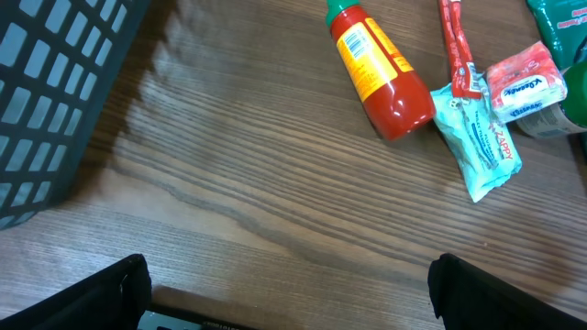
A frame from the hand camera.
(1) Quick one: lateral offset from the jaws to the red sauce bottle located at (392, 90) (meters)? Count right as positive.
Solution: +0.094
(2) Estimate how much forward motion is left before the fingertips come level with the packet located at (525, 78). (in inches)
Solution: 8.9
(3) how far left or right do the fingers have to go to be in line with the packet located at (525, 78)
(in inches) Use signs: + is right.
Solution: +8.9
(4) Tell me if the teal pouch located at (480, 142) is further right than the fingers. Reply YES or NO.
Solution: YES
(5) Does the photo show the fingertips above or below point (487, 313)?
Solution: above
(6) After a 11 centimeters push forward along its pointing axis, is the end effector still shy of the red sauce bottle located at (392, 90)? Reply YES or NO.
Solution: YES
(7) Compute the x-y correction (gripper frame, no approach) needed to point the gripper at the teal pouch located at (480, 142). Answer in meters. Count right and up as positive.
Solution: (+0.197, -0.043)
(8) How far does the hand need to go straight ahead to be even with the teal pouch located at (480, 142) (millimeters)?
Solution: 220
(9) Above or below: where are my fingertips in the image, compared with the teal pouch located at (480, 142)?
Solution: below
